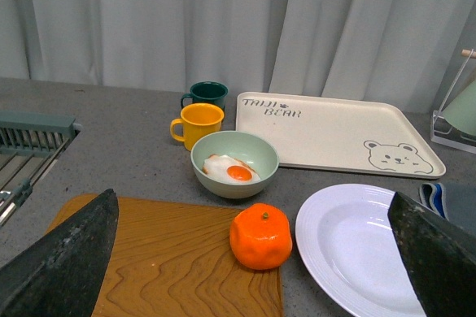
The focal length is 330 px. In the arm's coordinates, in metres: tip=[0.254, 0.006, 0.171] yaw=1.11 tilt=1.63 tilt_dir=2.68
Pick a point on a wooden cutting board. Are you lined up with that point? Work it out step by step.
Wooden cutting board: pixel (181, 268)
Where the gripper would land, going straight down: below the image
Offset right in the image ≈ -0.049 m
Offset up in the image ≈ 0.189 m
Image right, in the arm's axes = (cos(yaw), sin(yaw)) = (cos(1.11), sin(1.11)) = (0.445, 0.896)
Image up, in the arm's axes = (-sin(yaw), cos(yaw)) = (-0.896, 0.445)
Move = offset right × image right + offset up × image up = -0.049 × (0.445, 0.896) + 0.189 × (-0.896, 0.445) = (-0.191, 0.040) m
Target = tip + move = (0.254, 0.006) + (-0.191, 0.040) = (0.063, 0.046) m
Distance to move = √((-0.191)² + 0.040²) = 0.195 m
Lined up (within 0.02 m)? 0.195 ≥ 0.02, so no
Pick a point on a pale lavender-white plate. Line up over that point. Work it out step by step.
Pale lavender-white plate: pixel (327, 254)
Where the gripper would land, going straight down: below the image
Offset right in the image ≈ 0.130 m
Offset up in the image ≈ 0.215 m
Image right, in the arm's axes = (cos(yaw), sin(yaw)) = (cos(1.11), sin(1.11)) = (0.445, 0.896)
Image up, in the arm's axes = (-sin(yaw), cos(yaw)) = (-0.896, 0.445)
Move = offset right × image right + offset up × image up = 0.130 × (0.445, 0.896) + 0.215 × (-0.896, 0.445) = (-0.135, 0.212) m
Target = tip + move = (0.254, 0.006) + (-0.135, 0.212) = (0.119, 0.218) m
Distance to move = √((-0.135)² + 0.212²) = 0.251 m
Lined up before the move (within 0.02 m)? 0.251 ≥ 0.02, so no
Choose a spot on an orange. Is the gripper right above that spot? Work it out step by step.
Orange: pixel (261, 236)
Where the gripper would land, going straight down: below the image
Offset right in the image ≈ 0.040 m
Offset up in the image ≈ 0.190 m
Image right, in the arm's axes = (cos(yaw), sin(yaw)) = (cos(1.11), sin(1.11)) = (0.445, 0.896)
Image up, in the arm's axes = (-sin(yaw), cos(yaw)) = (-0.896, 0.445)
Move = offset right × image right + offset up × image up = 0.040 × (0.445, 0.896) + 0.190 × (-0.896, 0.445) = (-0.152, 0.120) m
Target = tip + move = (0.254, 0.006) + (-0.152, 0.120) = (0.102, 0.126) m
Distance to move = √((-0.152)² + 0.120²) = 0.194 m
Lined up (within 0.02 m)? 0.194 ≥ 0.02, so no
